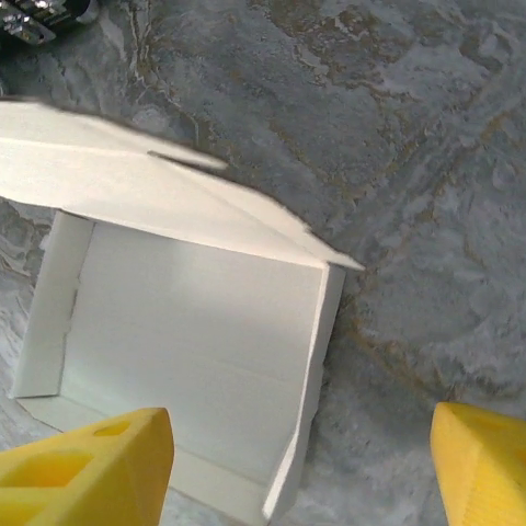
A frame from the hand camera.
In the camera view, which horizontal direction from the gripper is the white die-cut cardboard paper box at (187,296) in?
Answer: Left
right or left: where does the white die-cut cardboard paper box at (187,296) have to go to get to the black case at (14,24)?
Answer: Left
